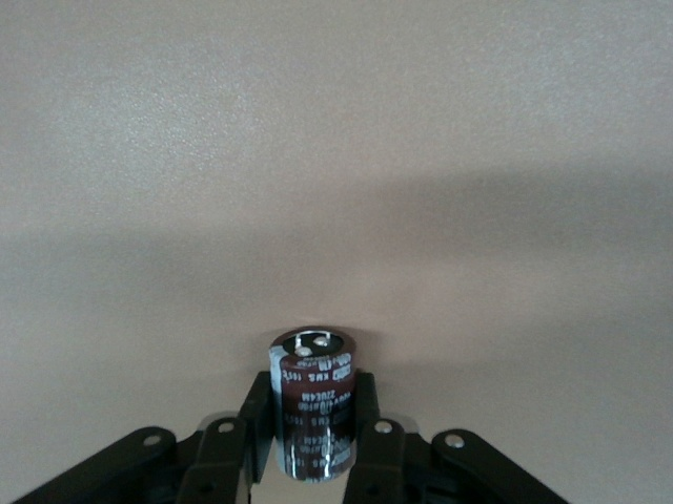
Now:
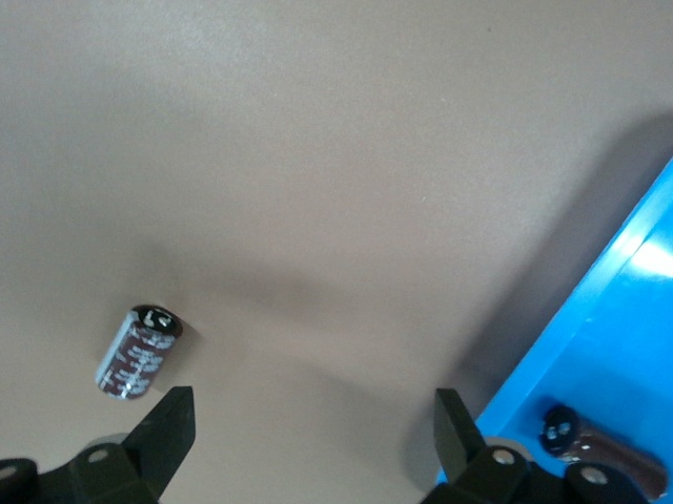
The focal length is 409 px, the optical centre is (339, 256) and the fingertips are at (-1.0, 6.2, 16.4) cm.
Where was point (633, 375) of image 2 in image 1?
out of view
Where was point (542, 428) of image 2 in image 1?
out of view
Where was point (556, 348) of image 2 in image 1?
out of view
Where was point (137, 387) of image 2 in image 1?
[339, 453]
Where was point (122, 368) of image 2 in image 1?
[304, 434]
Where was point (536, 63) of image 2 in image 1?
out of view
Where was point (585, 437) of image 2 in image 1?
out of view
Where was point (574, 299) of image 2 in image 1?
out of view
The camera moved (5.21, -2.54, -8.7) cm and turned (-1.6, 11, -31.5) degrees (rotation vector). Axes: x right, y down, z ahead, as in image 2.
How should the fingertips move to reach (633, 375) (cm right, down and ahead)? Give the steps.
In image 1: out of view, so can't triangulate
Depth by eye: about 23.9 cm
Right of the camera: about 17.4 cm
Down from the camera: about 7.0 cm
Offset = (right, down, depth) - fingertips = (17.4, 7.0, 23.9) - (-1.0, 6.2, 16.4) = (18.4, 0.8, 7.5) cm
Is that point where the fingertips would close? no
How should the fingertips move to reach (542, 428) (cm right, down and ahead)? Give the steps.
In image 1: out of view, so can't triangulate
Depth by eye: about 24.7 cm
Right of the camera: about 12.4 cm
Down from the camera: about 10.6 cm
Offset = (right, down, depth) - fingertips = (12.4, 10.6, 24.7) - (-1.0, 6.2, 16.4) = (13.4, 4.4, 8.3) cm
Is that point where the fingertips would close? no
